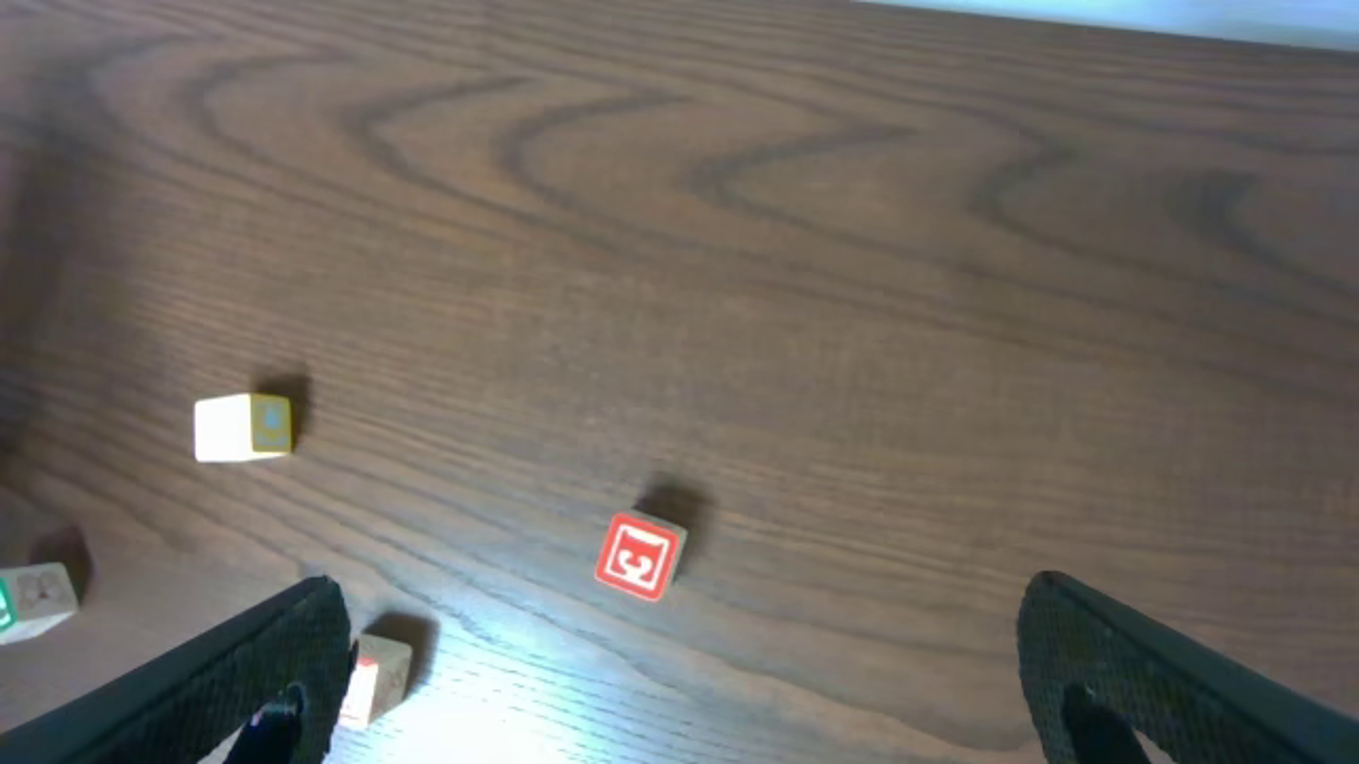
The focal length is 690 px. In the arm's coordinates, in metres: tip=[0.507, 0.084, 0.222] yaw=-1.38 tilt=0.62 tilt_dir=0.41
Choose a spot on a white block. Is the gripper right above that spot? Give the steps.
White block: pixel (39, 603)
Going straight down, the gripper lands at: (748, 539)
Gap right in the image ~ -0.360 m
Gap up in the image ~ -0.038 m
Image right, in the arm's axes = (cos(yaw), sin(yaw)) = (cos(-1.38), sin(-1.38)) = (0.190, -0.982)
Image up, in the arm's axes = (-sin(yaw), cos(yaw)) = (0.982, 0.190)
Move = gap right * image right + gap up * image up = -0.360 * (0.190, -0.982) + (-0.038) * (0.982, 0.190) = (-0.106, 0.346) m
Goal = tip + move = (0.507, 0.084) + (-0.106, 0.346) = (0.401, 0.430) m
Length of the move = sqrt((-0.106)**2 + 0.346**2) = 0.362 m
Lined up (within 0.02 m)? 0.362 >= 0.02, so no
